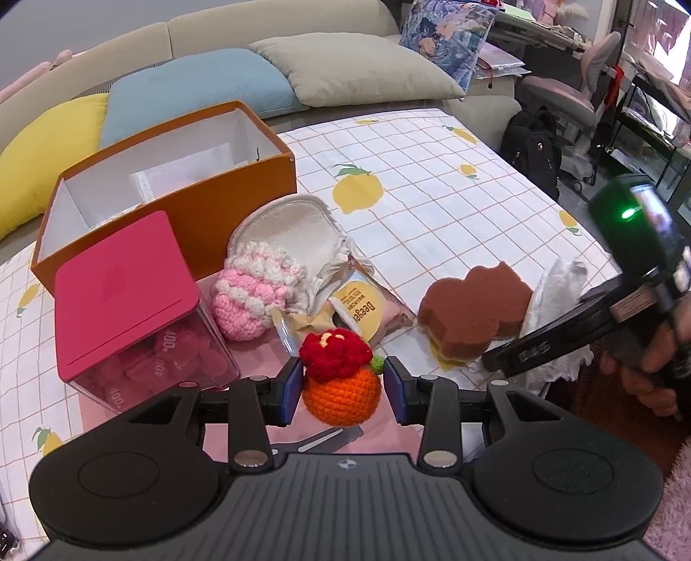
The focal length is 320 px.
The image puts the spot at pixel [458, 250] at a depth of 14.6 inches.
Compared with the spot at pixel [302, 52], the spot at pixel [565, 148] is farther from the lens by 26.0 inches.
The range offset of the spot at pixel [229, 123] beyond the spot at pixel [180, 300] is 8.9 inches.
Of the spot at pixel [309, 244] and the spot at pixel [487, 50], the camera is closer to the spot at pixel [309, 244].
